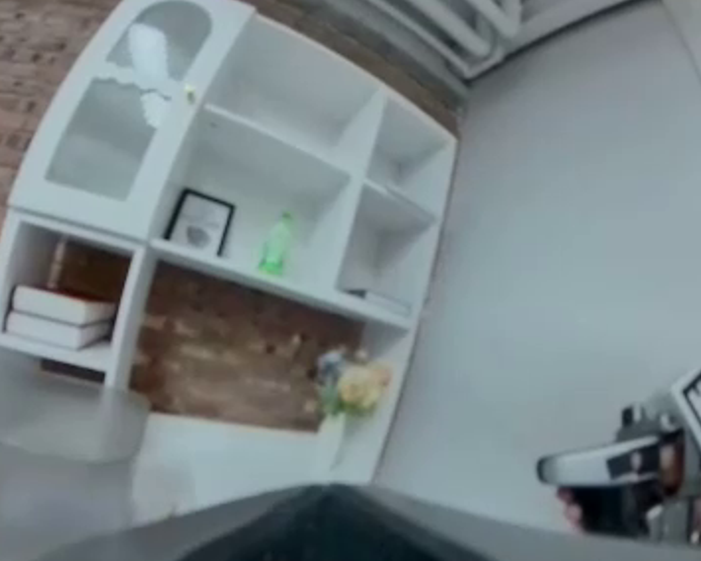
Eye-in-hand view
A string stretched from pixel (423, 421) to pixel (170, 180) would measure 117.4 centimetres.
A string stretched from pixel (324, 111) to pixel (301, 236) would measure 43.5 centimetres.
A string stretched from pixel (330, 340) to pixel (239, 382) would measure 34.9 centimetres.
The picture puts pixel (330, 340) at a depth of 104.2 centimetres.
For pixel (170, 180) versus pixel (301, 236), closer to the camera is pixel (170, 180).
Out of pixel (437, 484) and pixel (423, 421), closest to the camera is pixel (437, 484).
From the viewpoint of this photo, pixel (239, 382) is 87.1 centimetres away.
